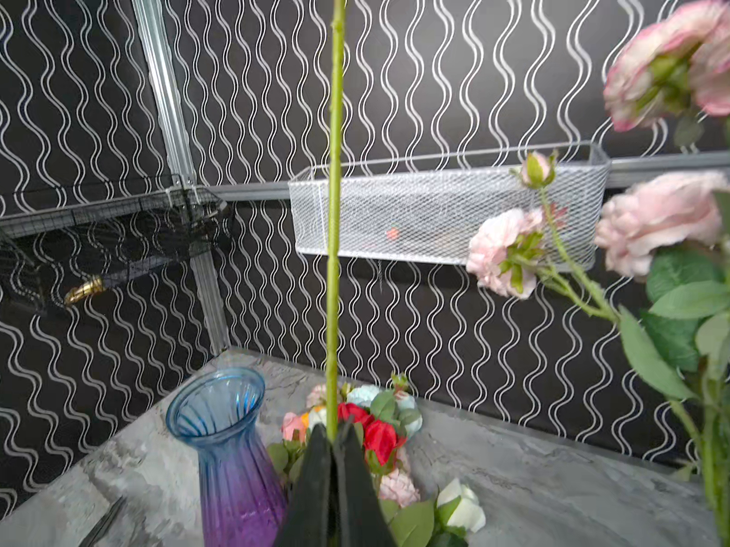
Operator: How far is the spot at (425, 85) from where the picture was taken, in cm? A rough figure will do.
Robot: 48
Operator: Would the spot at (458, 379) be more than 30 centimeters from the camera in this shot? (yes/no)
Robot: Yes.
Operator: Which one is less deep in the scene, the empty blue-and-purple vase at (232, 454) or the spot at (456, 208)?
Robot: empty blue-and-purple vase at (232, 454)
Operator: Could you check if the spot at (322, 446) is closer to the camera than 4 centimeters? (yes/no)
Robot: No.
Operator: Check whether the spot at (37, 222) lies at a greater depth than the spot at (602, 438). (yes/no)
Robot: No.
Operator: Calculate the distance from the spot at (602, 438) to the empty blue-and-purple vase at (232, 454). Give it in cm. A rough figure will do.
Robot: 57
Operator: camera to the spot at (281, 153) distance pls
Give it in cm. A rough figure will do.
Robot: 61
